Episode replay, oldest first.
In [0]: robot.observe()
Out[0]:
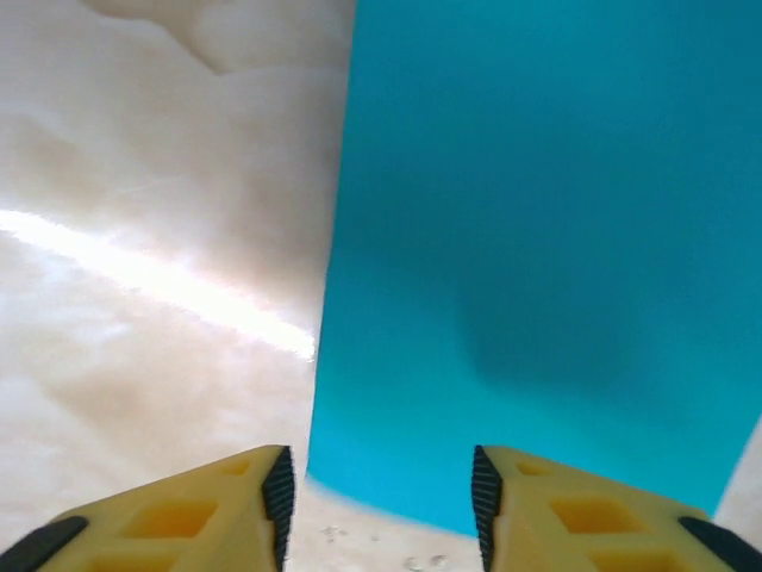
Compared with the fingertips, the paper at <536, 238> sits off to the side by 4 centimetres to the right.
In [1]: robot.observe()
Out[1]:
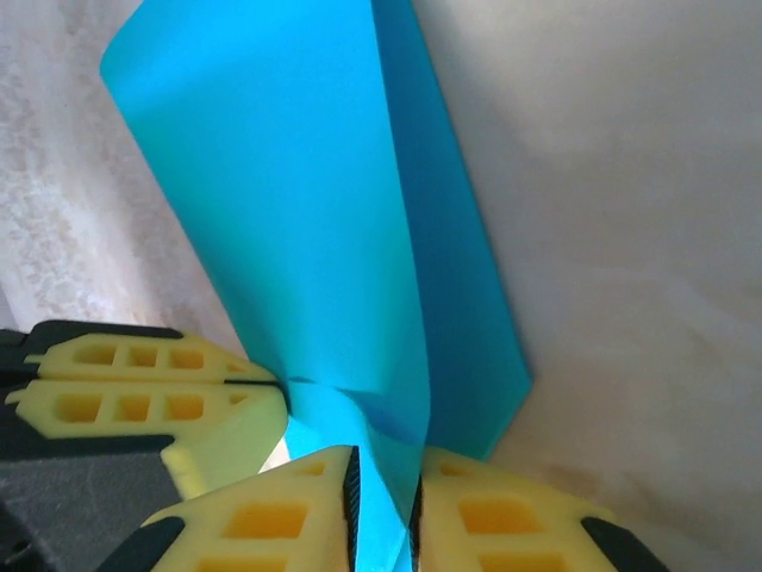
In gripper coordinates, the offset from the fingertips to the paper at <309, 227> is 2 centimetres to the left, 4 centimetres up and 3 centimetres forward.
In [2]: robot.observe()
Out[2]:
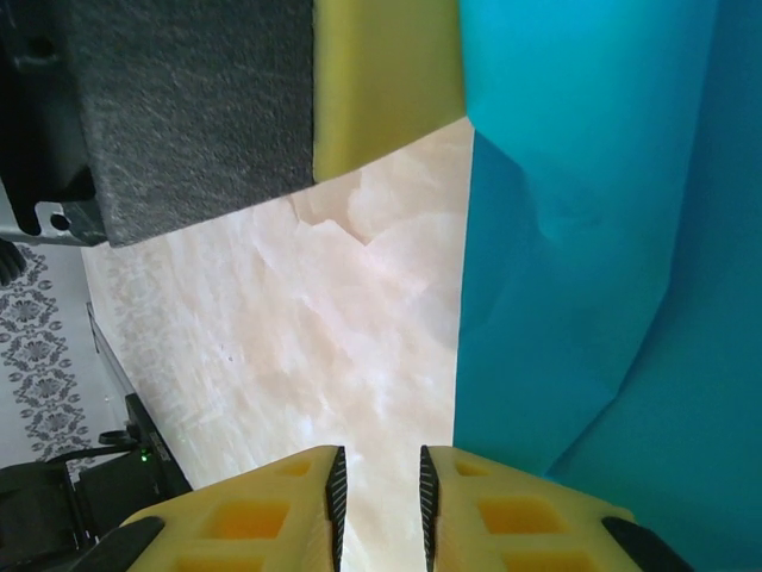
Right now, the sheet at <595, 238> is 6 centimetres from the gripper tips.
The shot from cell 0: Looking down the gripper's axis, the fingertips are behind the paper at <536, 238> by 5 centimetres.
